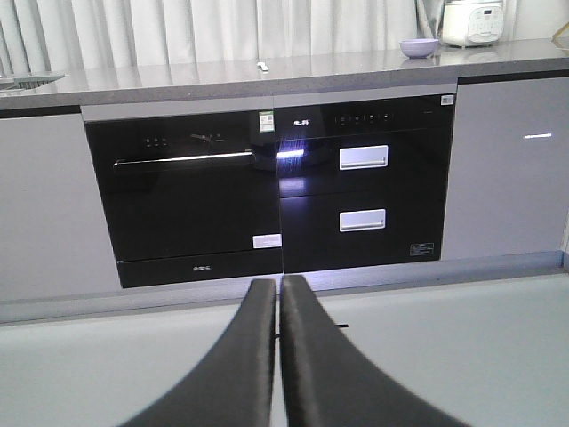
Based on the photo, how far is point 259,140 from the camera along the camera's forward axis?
1.45 meters

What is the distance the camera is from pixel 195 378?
0.07m

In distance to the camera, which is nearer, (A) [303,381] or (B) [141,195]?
(A) [303,381]

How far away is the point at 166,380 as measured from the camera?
1337 millimetres

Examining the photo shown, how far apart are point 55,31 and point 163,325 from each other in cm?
129.8

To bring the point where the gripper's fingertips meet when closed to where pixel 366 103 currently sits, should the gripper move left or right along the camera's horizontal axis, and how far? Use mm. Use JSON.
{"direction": "right", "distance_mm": 297}

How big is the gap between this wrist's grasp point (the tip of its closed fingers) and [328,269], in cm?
157.9

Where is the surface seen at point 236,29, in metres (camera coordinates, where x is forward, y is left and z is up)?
(1.890, 0.158, 0.703)

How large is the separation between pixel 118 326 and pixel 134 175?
0.55 meters

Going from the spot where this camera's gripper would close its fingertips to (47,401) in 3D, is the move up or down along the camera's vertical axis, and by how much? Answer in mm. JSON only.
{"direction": "down", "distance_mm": 557}

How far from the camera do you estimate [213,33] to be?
75.20 inches

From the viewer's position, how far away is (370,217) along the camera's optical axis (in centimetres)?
158.8

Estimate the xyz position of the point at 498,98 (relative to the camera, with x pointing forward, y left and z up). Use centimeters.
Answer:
(143.8, -72.1, 31.3)

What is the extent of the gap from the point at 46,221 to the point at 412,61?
133.8 cm

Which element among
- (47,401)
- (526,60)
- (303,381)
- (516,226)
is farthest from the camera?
(516,226)

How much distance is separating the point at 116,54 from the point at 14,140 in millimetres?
715

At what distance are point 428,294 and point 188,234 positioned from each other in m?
0.90

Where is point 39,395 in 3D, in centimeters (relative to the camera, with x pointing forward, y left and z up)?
(131.0, 68.0, -58.1)

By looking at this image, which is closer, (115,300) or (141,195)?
(141,195)

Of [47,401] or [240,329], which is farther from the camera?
[47,401]

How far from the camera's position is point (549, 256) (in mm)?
1713

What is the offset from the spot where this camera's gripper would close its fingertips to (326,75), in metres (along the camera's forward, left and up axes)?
(1.258, -0.165, 0.404)

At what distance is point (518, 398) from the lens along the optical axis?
1.19 metres

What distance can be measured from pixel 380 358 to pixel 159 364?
0.68 meters

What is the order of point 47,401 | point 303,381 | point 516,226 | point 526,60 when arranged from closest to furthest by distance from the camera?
point 303,381, point 47,401, point 526,60, point 516,226

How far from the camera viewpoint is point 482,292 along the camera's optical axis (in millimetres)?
1644

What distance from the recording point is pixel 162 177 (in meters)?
1.46
